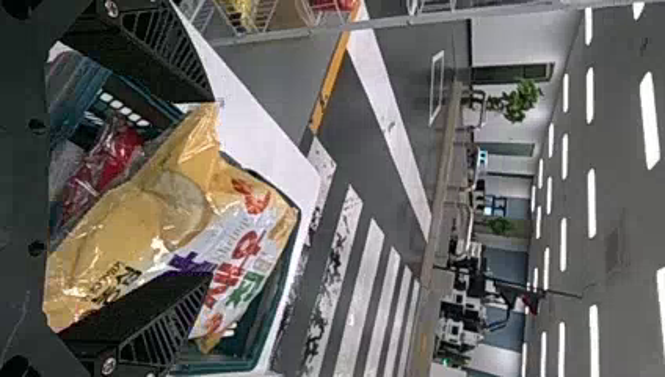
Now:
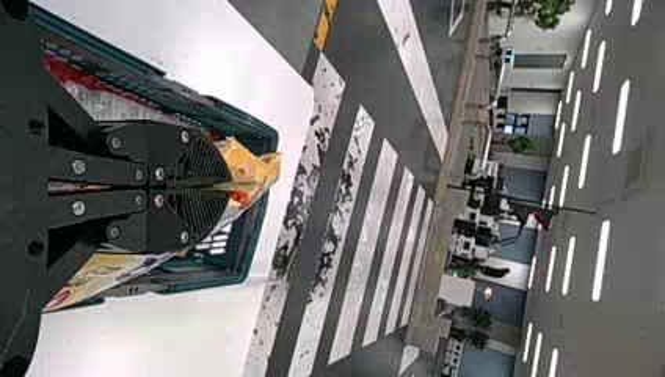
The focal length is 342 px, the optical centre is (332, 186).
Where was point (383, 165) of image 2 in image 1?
[370, 245]
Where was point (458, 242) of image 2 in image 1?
[446, 327]
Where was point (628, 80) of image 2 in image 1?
[592, 170]
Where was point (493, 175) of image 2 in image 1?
[476, 256]
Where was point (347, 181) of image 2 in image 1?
[335, 260]
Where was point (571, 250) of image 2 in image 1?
[562, 337]
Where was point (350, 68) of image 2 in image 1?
[341, 151]
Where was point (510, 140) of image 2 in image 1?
[490, 221]
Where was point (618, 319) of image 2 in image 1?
out of view
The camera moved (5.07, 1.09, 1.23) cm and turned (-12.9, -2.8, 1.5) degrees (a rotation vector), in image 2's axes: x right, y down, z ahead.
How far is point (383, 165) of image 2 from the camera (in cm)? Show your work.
Same point in image 1: (370, 245)
Lens distortion: small
Corrected for the turn = (370, 245) rotated by (12.9, 2.8, -1.5) degrees = (387, 166)
Shift in x = 387 - 383 = 4 px, too small to triangulate
Estimated depth ≈ 356.5 cm
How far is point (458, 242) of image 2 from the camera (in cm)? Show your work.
Same point in image 1: (446, 327)
Lens distortion: small
Corrected for the turn = (446, 327) rotated by (12.9, 2.8, -1.5) degrees = (460, 242)
Shift in x = 460 - 458 = 2 px, too small to triangulate
Estimated depth ≈ 870.4 cm
